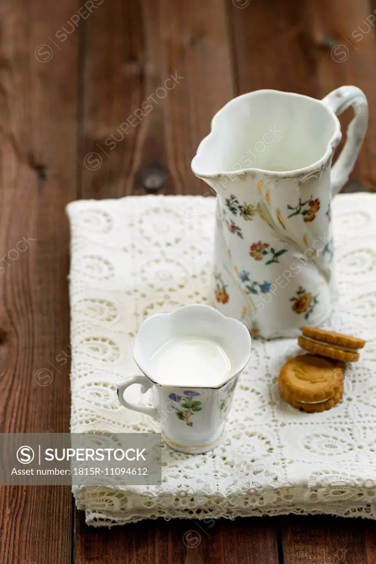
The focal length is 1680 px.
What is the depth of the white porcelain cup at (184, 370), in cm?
111.5
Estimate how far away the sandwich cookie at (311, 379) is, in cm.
114.5
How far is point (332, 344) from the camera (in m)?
1.15
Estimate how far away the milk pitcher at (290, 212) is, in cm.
116.6
